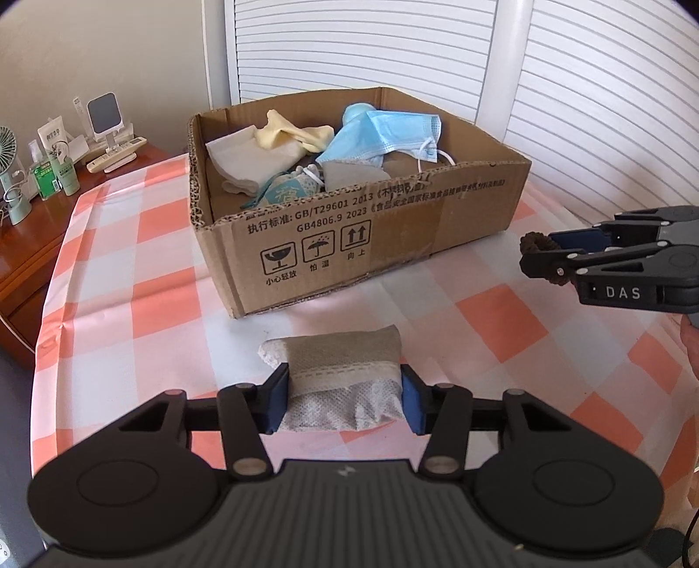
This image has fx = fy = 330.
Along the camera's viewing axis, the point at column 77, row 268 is 22.9 centimeters out.
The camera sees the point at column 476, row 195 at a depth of 21.8 centimeters.
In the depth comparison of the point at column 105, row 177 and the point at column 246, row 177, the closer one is the point at column 246, row 177.
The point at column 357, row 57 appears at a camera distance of 52.1 centimeters.
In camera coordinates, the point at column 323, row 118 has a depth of 37.1 centimeters.
